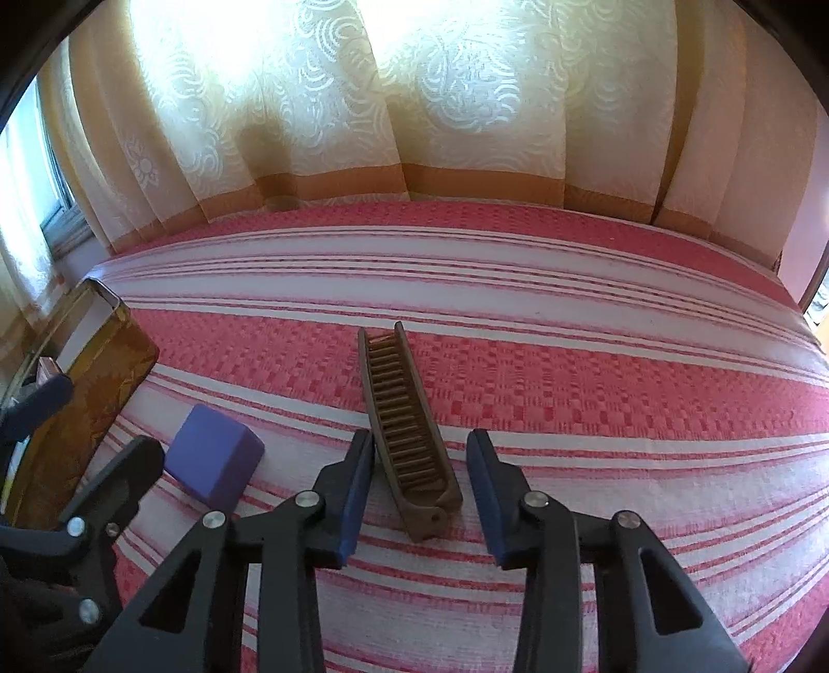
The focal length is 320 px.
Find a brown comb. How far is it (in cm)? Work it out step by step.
Position in the image: (409, 440)
Edges: (375, 441), (434, 421)
Apparent size = sqrt((434 - 375)^2 + (441 - 421)^2) = 62 px
Physical size: about 2.3 cm
Depth = focal length * physical size / apparent size = 320 * 2.3 / 62 = 11.9 cm
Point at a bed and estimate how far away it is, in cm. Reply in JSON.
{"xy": [570, 373], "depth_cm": 14.7}
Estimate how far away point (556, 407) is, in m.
0.136
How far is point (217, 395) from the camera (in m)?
0.153
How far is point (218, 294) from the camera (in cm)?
21.6
